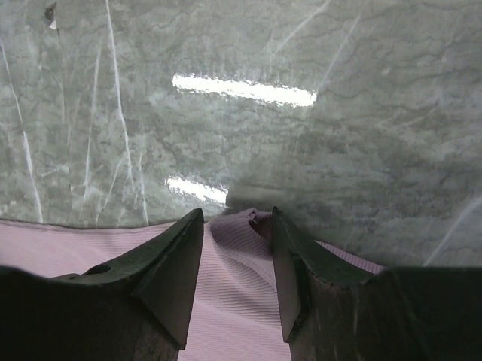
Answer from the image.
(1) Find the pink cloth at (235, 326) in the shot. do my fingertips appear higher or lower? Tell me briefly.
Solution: The fingertips are higher in the shot.
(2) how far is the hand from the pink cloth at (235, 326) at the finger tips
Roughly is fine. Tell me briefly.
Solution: Around 8 cm to the pink cloth.
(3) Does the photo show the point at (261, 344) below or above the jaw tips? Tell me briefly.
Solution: In the photo, the point at (261, 344) is below the jaw tips.
